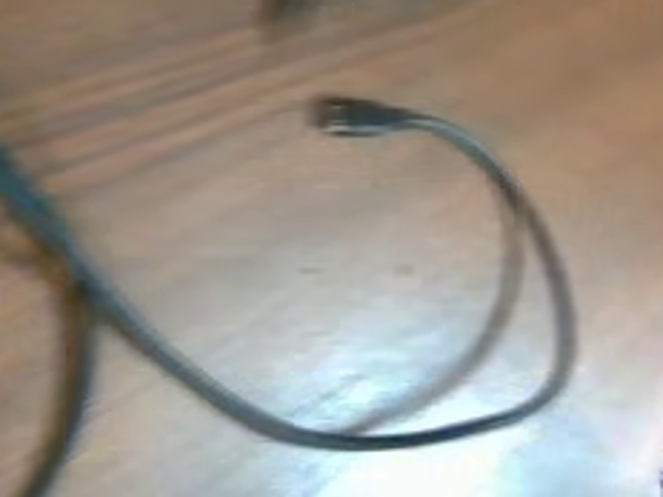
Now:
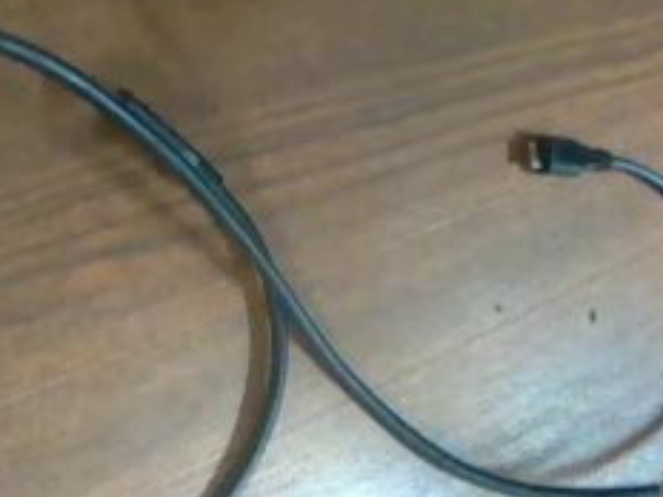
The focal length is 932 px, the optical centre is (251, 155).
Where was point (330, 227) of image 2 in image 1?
[134, 205]
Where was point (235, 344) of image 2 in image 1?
[41, 333]
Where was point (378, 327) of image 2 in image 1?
[191, 300]
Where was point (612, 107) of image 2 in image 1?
[410, 67]
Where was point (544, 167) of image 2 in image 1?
[349, 129]
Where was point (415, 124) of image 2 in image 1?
[216, 96]
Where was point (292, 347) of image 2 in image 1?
[102, 330]
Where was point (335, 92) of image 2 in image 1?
[132, 70]
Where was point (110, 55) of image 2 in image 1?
out of view
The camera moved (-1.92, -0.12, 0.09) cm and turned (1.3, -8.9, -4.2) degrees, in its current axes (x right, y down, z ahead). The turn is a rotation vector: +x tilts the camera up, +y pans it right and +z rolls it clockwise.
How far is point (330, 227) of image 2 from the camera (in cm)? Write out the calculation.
Same point in image 1: (134, 205)
Lens distortion: small
Corrected for the turn = (134, 205) rotated by (-1.3, 8.9, 4.2) degrees = (275, 222)
Shift in x = 275 - 330 = -55 px
Pixels from centre = 275 - 251 = 24 px
Depth = (focal length × move right - pixels from centre × move ahead) / shift = (932 × (-1.92) - 24 × 0.09) / (-55) = (-1789.44 - 2.16) / (-55) = -1791.6 / (-55) = 32.6 cm
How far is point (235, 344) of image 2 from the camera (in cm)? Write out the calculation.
Same point in image 1: (41, 333)
Lens distortion: small
Corrected for the turn = (41, 333) rotated by (-1.3, 8.9, 4.2) degrees = (176, 340)
Shift in x = 176 - 235 = -59 px
Pixels from centre = 176 - 251 = -75 px
Depth = (focal length × move right - pixels from centre × move ahead) / shift = (932 × (-1.92) - (-75) × 0.09) / (-59) = (-1789.44 - (-6.75)) / (-59) = -1782.69 / (-59) = 30.2 cm
